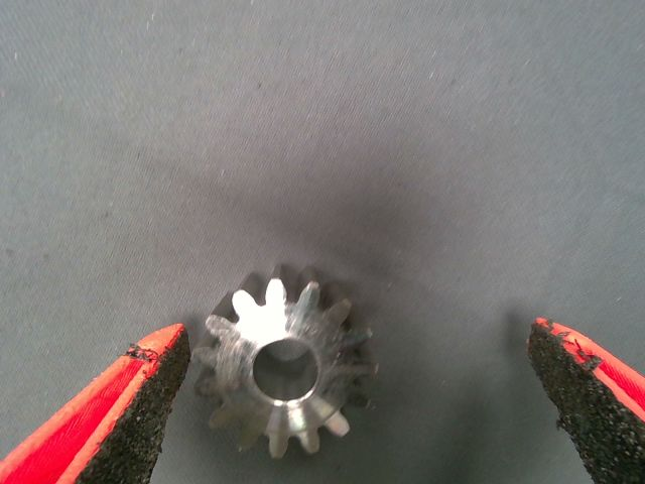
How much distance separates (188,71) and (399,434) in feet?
0.395

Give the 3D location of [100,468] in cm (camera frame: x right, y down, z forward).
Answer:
(-3.7, 3.7, 6.2)

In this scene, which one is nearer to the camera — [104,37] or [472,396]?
[104,37]

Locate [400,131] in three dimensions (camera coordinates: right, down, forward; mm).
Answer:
(20, -29, 108)

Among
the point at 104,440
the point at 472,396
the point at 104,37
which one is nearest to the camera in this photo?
the point at 104,440

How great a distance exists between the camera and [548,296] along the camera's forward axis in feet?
0.384

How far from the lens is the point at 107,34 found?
0.098m

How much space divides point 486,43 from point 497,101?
0.016m

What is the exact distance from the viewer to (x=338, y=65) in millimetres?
104

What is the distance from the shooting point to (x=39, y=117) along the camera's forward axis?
0.098 m

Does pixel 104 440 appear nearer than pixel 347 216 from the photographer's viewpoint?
Yes

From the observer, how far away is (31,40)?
0.097m

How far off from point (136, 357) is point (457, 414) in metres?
0.094

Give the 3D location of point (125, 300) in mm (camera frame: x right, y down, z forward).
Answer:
(-56, 18, 105)

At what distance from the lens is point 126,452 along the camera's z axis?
6.8cm

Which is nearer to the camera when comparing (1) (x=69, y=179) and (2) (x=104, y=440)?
(2) (x=104, y=440)

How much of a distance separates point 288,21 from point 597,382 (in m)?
0.109

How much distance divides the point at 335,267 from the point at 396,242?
1.9 cm

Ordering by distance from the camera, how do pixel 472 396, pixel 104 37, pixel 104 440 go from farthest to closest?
pixel 472 396 → pixel 104 37 → pixel 104 440

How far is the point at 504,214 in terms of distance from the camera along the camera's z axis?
0.370 feet

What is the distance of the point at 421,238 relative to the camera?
11.1 cm

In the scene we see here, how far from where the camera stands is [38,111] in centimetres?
9.8

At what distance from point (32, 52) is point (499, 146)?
0.126 meters
